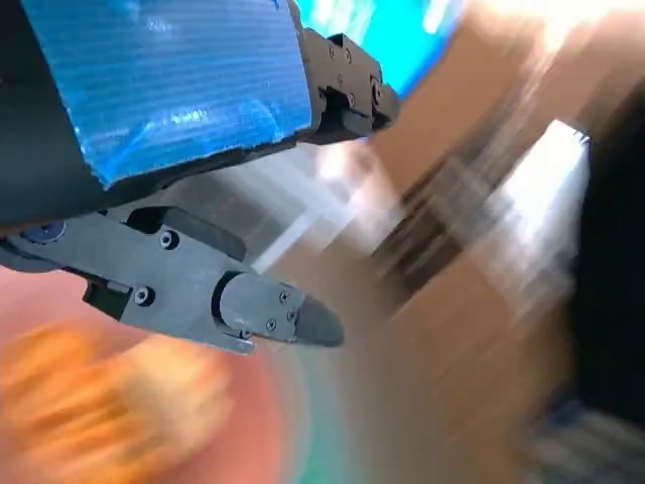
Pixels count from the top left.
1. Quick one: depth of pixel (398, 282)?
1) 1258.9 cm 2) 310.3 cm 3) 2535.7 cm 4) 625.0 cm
2)
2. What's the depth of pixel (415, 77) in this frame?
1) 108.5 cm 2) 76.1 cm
1)
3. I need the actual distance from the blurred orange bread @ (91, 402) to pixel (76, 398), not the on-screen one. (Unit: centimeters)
0.8 cm.
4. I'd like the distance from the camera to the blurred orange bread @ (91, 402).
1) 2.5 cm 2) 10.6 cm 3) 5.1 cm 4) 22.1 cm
4)
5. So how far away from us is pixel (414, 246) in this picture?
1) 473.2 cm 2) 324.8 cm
2)
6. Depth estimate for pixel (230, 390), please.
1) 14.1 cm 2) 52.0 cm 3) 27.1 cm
3)
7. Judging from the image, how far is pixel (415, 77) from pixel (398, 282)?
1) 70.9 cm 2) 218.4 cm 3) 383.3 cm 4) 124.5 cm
2)
